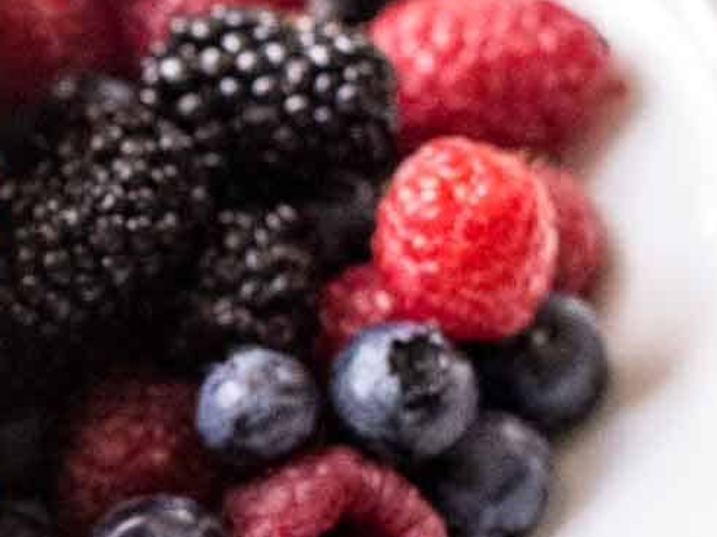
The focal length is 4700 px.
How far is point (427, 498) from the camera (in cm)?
47.0
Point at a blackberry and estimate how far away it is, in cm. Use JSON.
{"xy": [82, 235], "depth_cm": 47.9}
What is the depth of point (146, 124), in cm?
48.6
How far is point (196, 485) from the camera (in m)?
0.48
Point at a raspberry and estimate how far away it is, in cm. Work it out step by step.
Location: (495, 66)
Edge pixels: (377, 43), (618, 88)
Span in pixels = √((618 − 377)² + (88 − 43)²) = 245 px
Real span ≈ 2.6 cm
Distance from the camera = focal length × real span / span in pixels = 4700 × 2.6 / 245 = 49.9 cm
